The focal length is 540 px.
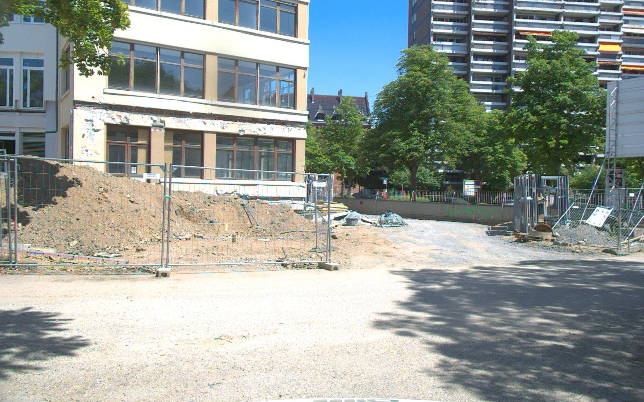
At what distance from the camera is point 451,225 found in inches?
1144

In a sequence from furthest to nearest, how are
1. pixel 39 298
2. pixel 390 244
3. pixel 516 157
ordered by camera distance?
pixel 516 157 > pixel 390 244 > pixel 39 298

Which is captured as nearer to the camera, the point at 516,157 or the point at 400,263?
the point at 400,263

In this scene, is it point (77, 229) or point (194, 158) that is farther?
point (194, 158)

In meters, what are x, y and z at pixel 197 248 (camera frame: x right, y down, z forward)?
(-3.43, 1.27, 14.32)

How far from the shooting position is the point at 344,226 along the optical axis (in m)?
25.3

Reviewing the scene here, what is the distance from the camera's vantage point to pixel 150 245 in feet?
48.1

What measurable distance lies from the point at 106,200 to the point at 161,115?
14.4 metres

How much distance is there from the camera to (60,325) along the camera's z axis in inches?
249

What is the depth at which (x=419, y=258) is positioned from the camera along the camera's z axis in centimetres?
1451

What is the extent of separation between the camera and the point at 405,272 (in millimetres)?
11498

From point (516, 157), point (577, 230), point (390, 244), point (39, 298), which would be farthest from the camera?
point (516, 157)

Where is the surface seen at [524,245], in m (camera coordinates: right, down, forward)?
(6.75, 1.57, 18.52)

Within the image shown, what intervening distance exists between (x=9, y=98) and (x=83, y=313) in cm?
2989

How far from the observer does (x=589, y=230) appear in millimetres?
20713

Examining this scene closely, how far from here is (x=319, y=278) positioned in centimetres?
1048

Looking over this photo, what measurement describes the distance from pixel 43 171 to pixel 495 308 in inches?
506

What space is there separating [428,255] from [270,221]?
7.12 metres

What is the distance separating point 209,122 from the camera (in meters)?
30.3

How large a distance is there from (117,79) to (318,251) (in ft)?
88.6

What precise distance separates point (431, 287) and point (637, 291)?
358cm

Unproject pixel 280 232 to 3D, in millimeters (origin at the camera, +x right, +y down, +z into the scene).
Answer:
(-1733, 1236, 20280)

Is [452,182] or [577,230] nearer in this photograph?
[577,230]
